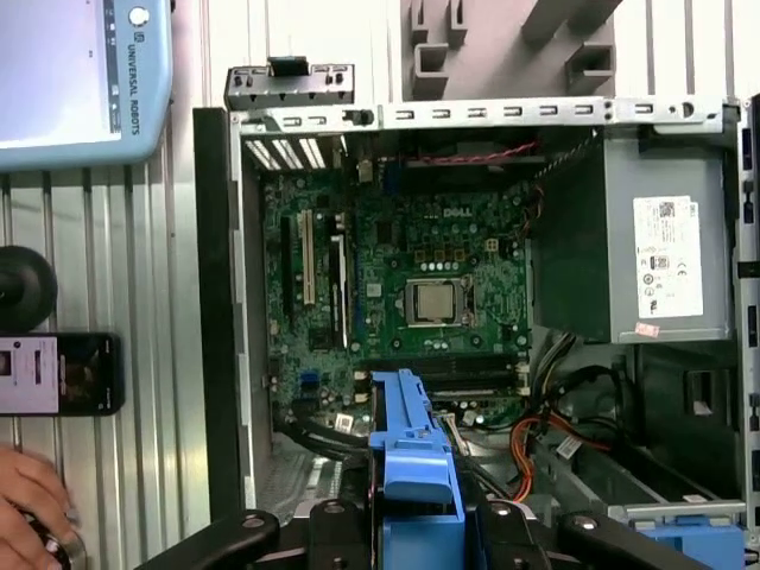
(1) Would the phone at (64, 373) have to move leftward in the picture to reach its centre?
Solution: no
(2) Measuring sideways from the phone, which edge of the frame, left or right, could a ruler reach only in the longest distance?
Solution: right
